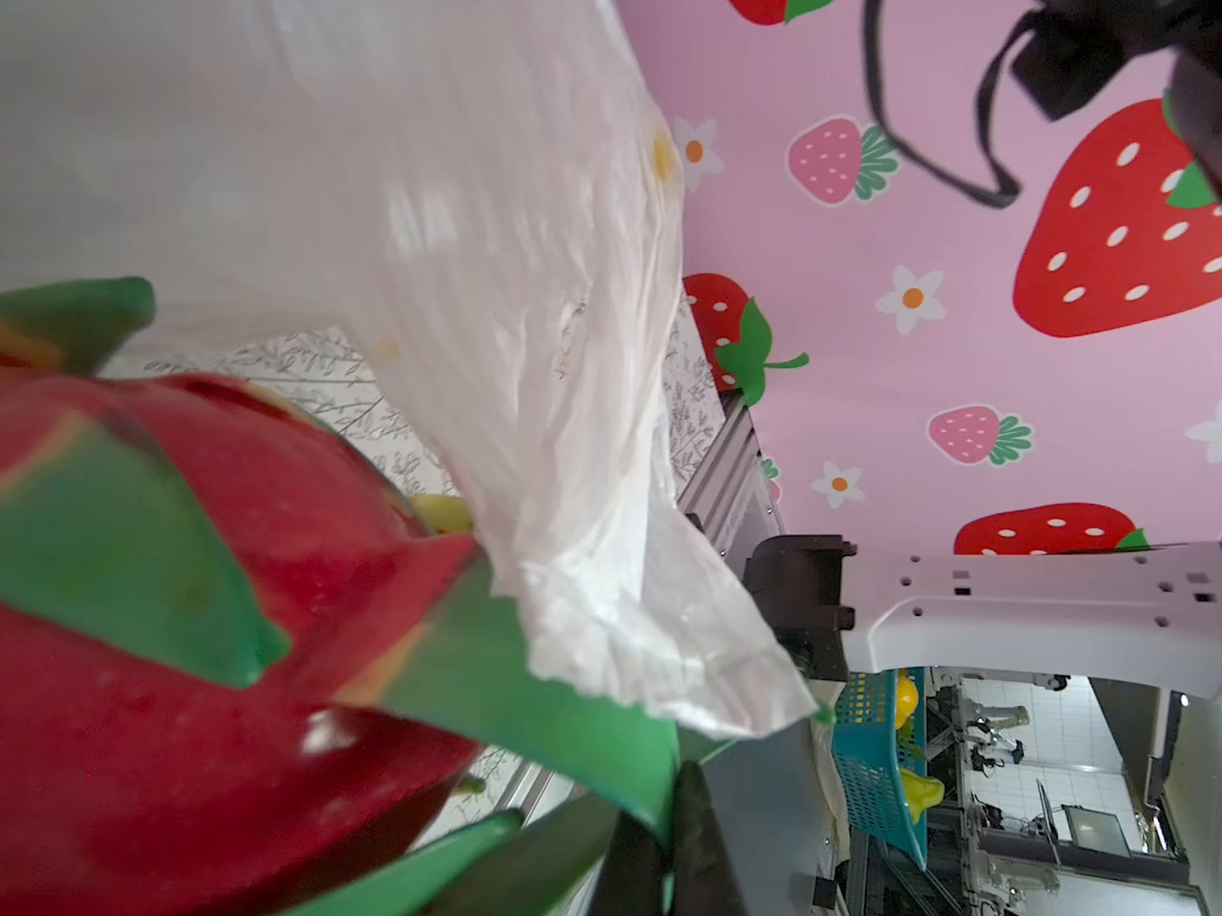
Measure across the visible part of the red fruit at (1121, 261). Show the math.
Physical size ≈ 14.7 cm
Opposite edges: (1064, 167), (1156, 318)
Apparent size = √((1156 - 1064)² + (318 - 167)²) = 177 px
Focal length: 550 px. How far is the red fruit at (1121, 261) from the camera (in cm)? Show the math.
Depth = focal length · physical size / apparent size = 550 · 14.7 / 177 = 45.7 cm
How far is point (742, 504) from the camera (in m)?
0.61
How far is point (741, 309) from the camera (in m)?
0.61
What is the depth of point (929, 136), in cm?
47.2
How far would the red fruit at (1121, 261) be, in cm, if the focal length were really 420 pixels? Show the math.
Depth = focal length · physical size / apparent size = 420 · 14.7 / 177 = 34.9 cm
